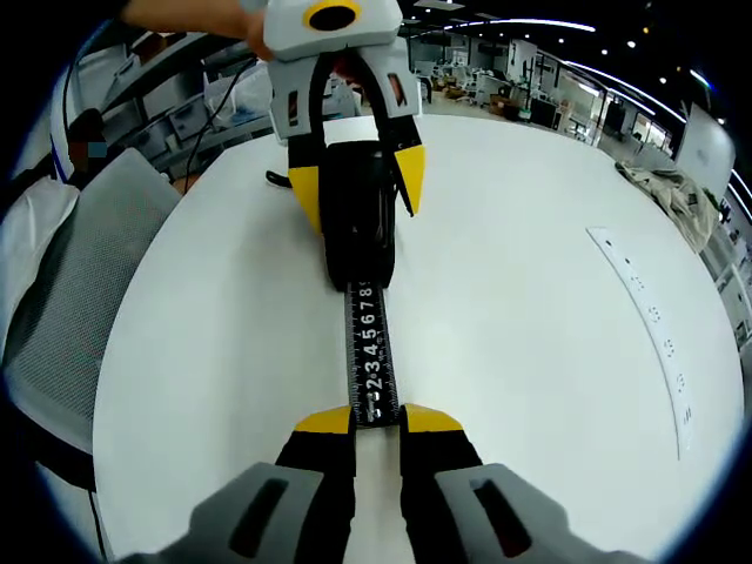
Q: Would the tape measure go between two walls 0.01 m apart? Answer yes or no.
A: no
